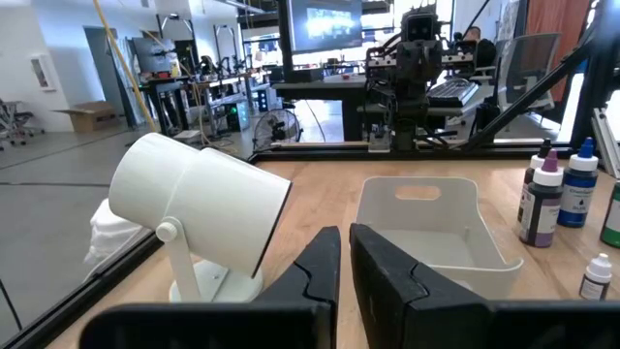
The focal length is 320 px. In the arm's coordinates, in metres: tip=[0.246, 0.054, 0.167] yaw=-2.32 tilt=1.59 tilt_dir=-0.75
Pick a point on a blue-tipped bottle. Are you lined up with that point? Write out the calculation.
Blue-tipped bottle: pixel (579, 173)
Spot straight below the gripper: below the picture
Error right in the picture ≈ 0.324 m
Error up in the picture ≈ 0.282 m
Picture right, in the arm's axes = (cos(yaw), sin(yaw)) = (cos(-2.32), sin(-2.32)) = (-0.681, -0.732)
Picture up, in the arm's axes = (-sin(yaw), cos(yaw)) = (0.732, -0.681)
Move = error right · picture right + error up · picture up = 0.324 · (-0.681, -0.732) + 0.282 · (0.732, -0.681) = (-0.014, -0.429) m
New position = tip + move = (0.246, 0.054) + (-0.014, -0.429) = (0.232, -0.375) m
Length of the move = √((-0.014)² + (-0.429)²) = 0.429 m
Lined up (within 0.02 m)? 0.429 ≥ 0.02, so no
